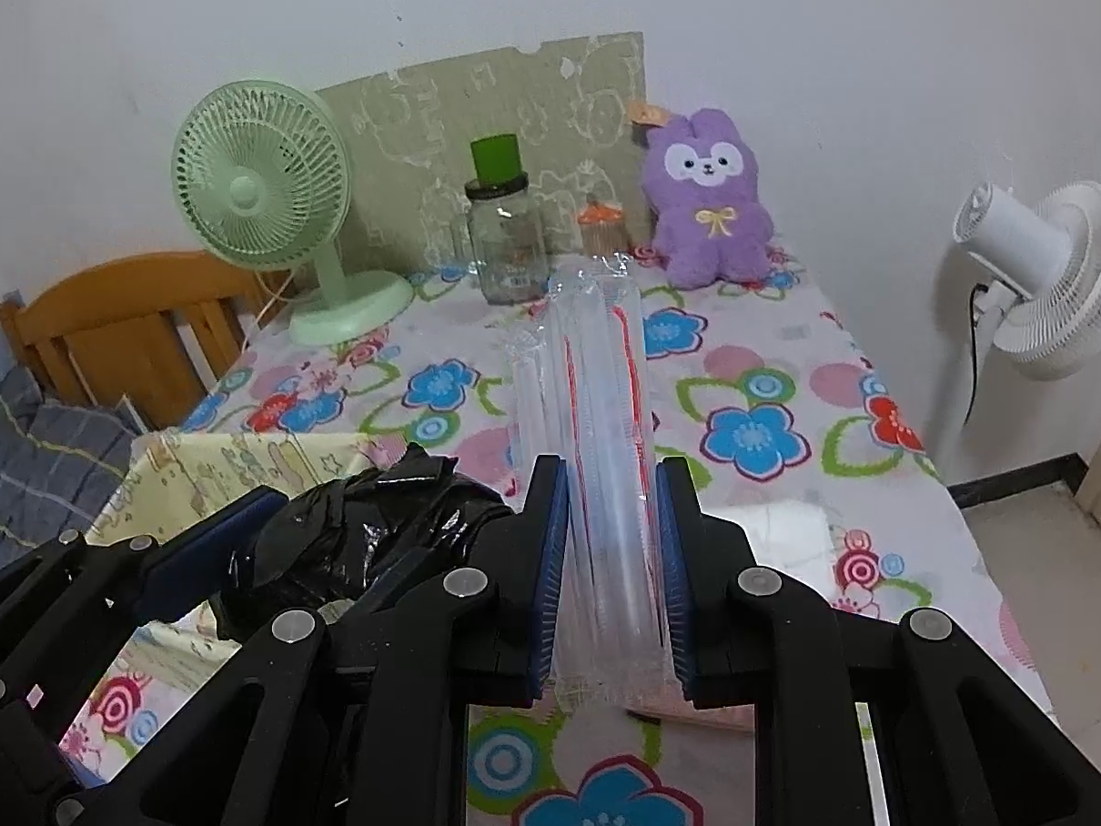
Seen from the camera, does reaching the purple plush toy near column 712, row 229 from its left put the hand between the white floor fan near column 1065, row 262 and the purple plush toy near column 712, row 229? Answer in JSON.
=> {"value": "no"}
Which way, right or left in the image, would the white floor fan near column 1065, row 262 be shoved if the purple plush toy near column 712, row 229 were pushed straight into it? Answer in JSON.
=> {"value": "right"}
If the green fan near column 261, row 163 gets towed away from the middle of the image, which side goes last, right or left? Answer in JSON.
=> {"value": "right"}
